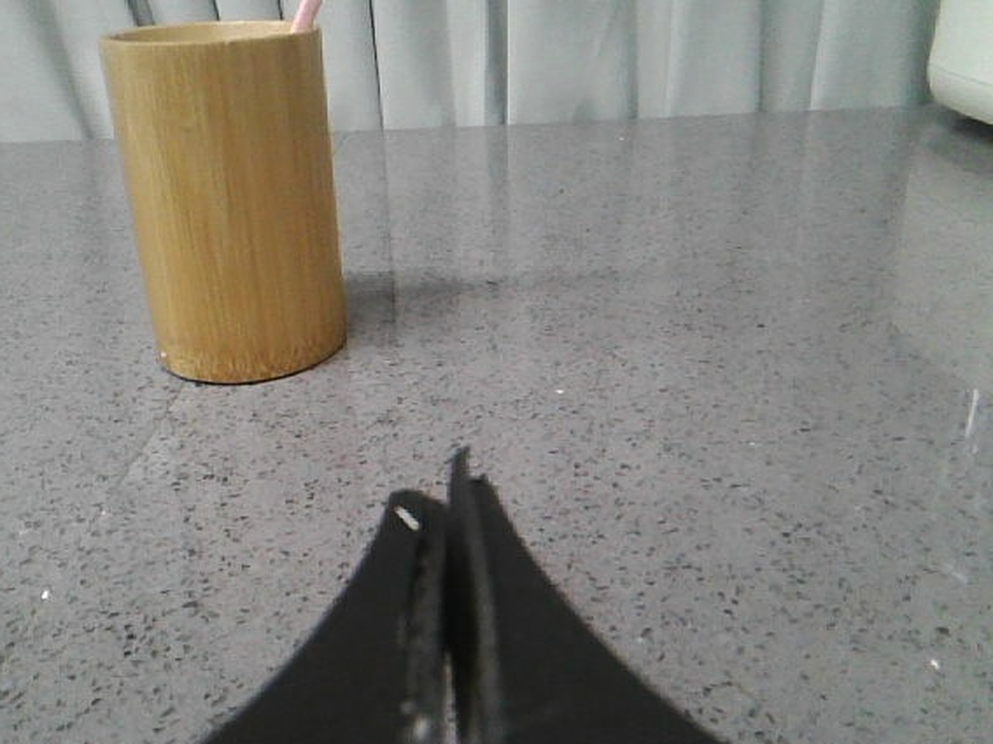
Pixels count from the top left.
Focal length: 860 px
> How long is the cup in actual size?
[1] 29 cm
[2] 105 cm
[3] 15 cm
[4] 55 cm
3
> Estimate how far from the lens the cup is.
[1] 30 cm
[2] 15 cm
[3] 59 cm
1
> What's the actual width across the cup?
[1] 1 cm
[2] 4 cm
[3] 2 cm
[4] 8 cm
4
